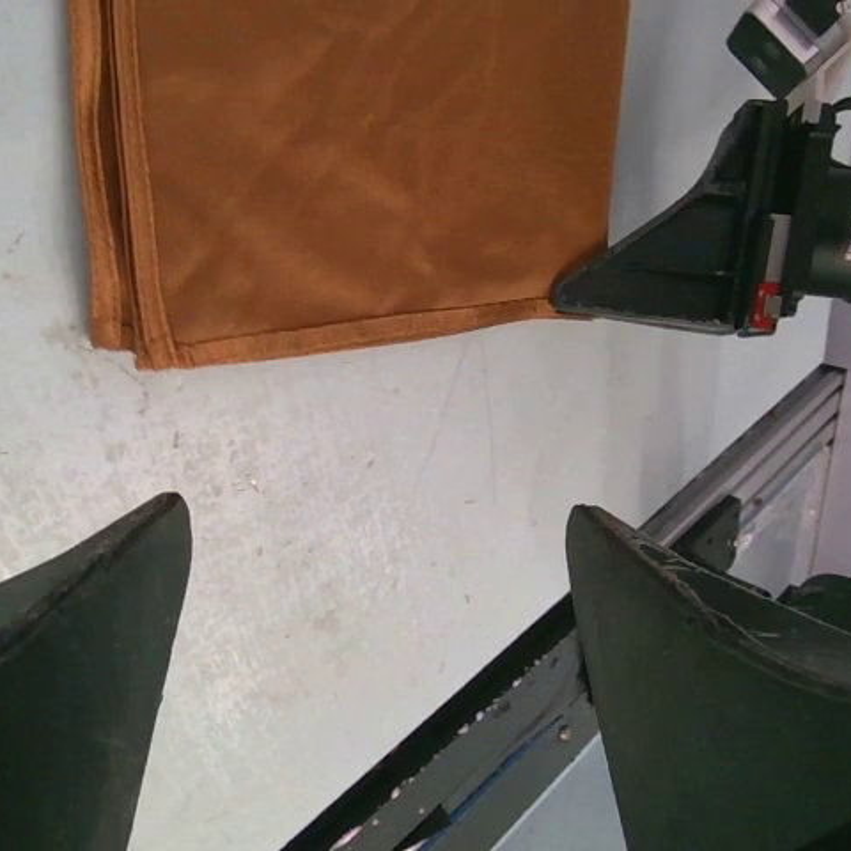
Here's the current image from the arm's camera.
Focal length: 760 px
**How far does the hand need to go straight ahead to be even with the cloth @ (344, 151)? In cm, please.**
16.7

**Right or left: which way to slide the gripper toward the cloth?**
left

